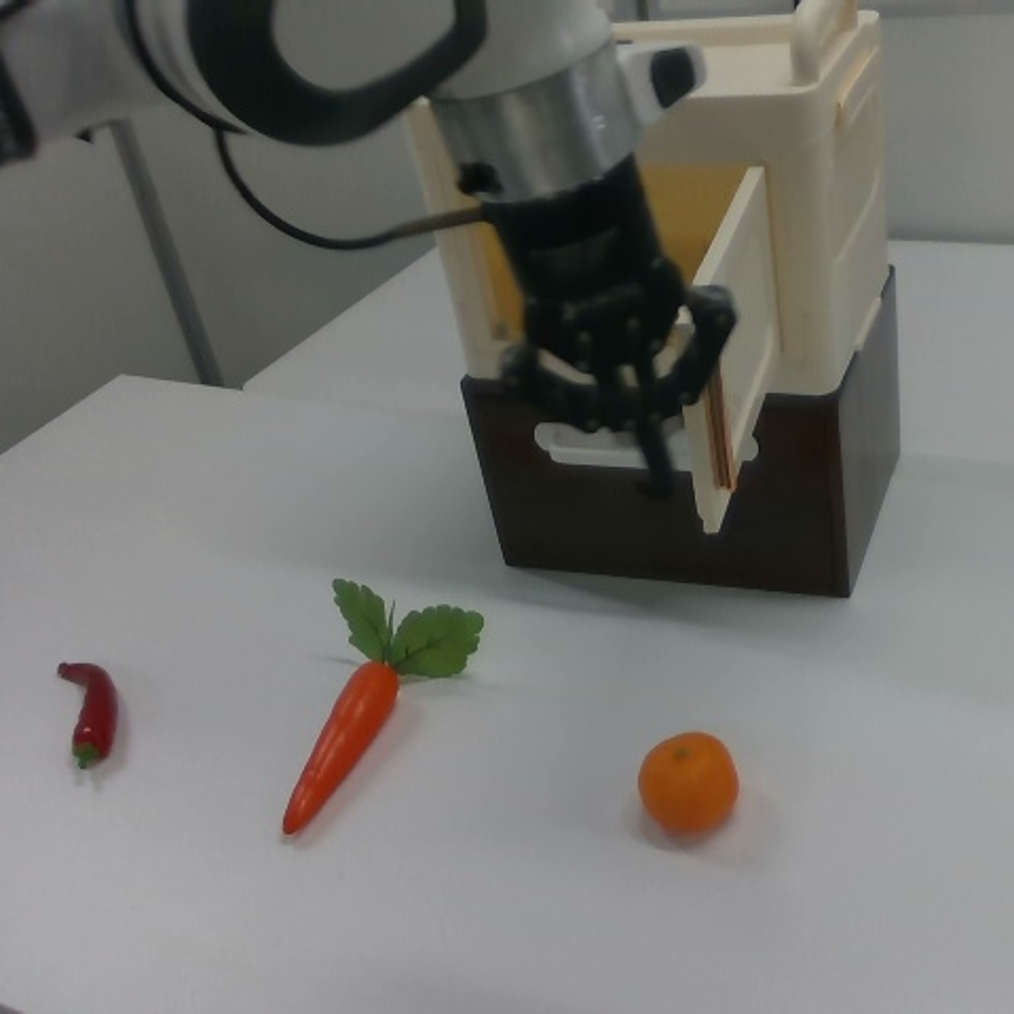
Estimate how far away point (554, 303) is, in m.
0.60
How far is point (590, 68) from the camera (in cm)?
54.6
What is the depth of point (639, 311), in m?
0.63
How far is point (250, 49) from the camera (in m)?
0.47
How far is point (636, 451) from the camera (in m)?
0.68
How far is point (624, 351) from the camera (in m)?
0.64
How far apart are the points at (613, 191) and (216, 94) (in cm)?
17.5
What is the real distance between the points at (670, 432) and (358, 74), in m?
0.26
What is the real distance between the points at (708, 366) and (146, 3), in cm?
29.8
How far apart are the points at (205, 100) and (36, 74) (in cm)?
8.6
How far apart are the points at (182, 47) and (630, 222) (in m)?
0.20
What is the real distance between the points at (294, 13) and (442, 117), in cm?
10.4
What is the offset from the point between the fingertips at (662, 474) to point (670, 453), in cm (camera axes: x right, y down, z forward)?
0.5, -1.1, -1.5
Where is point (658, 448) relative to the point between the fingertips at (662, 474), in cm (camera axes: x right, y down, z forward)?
-0.2, -1.3, -2.2
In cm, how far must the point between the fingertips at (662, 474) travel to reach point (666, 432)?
3.2
